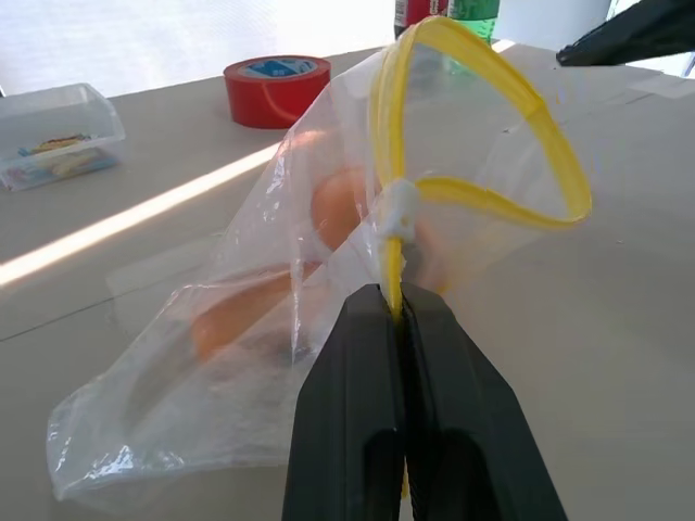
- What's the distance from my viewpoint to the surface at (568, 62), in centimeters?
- 14.0 cm.
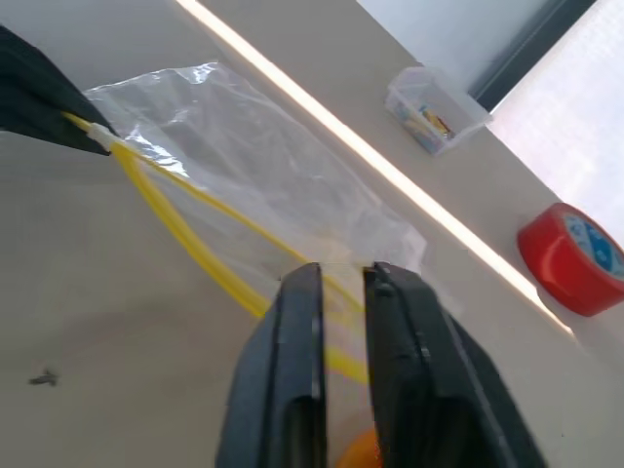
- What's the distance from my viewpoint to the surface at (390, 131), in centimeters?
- 43.5 cm.
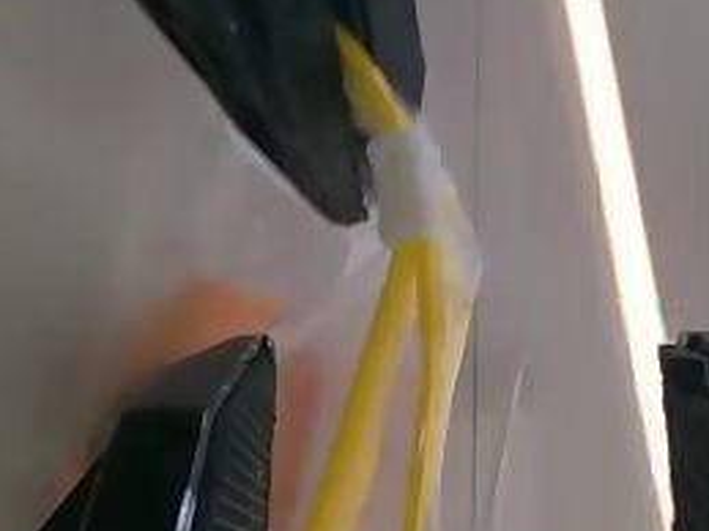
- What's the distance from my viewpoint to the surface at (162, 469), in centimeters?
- 7.1 cm.
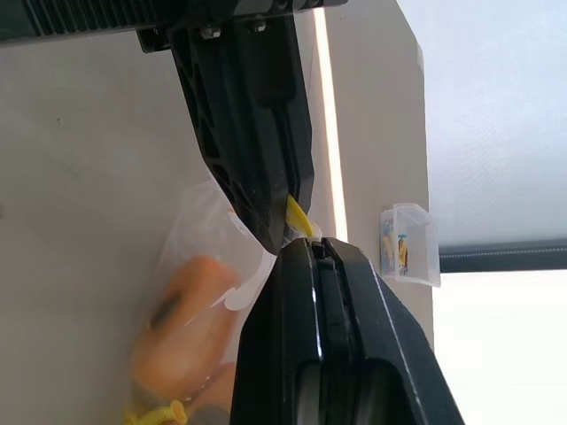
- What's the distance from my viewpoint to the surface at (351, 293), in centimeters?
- 6.5 cm.
